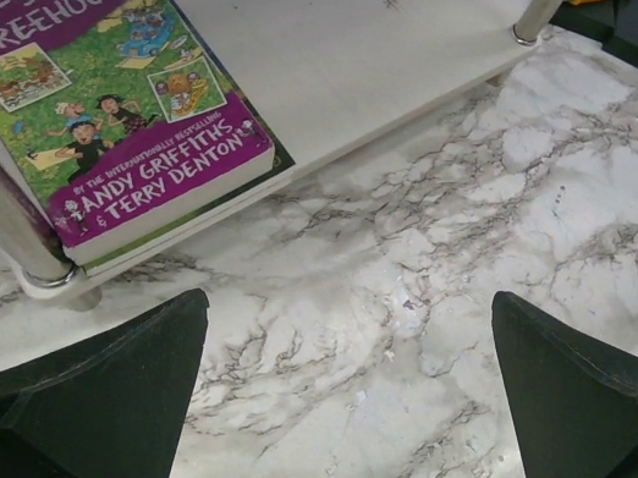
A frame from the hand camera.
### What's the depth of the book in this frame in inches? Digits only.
11.3

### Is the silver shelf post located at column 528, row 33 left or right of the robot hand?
right

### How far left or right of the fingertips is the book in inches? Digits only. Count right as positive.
-5.8

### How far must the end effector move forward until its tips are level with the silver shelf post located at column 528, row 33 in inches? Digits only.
15.1

